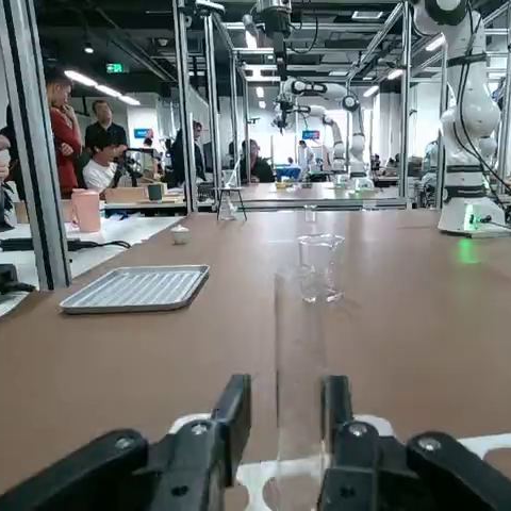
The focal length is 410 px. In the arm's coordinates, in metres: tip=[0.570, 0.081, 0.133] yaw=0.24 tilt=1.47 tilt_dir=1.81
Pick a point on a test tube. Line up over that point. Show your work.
Test tube: pixel (297, 374)
Going straight down, the gripper lands at: (290, 395)
Offset right in the image ≈ 0.005 m
Offset up in the image ≈ -0.022 m (measured in the arm's xy plane; from this camera angle, the point appears above the landing spot)
Image right, in the arm's axes = (cos(yaw), sin(yaw)) = (cos(0.24), sin(0.24)) = (0.971, 0.238)
Image up, in the arm's axes = (-sin(yaw), cos(yaw)) = (-0.238, 0.971)
Move = offset right × image right + offset up × image up = 0.005 × (0.971, 0.238) + (-0.022) × (-0.238, 0.971) = (0.010, -0.020) m
New position = tip + move = (0.570, 0.081) + (0.010, -0.020) = (0.580, 0.061) m
Distance to move = √(0.010² + (-0.020)²) = 0.022 m
Lined up to begin with (within 0.02 m)? 0.022 ≥ 0.02, so no
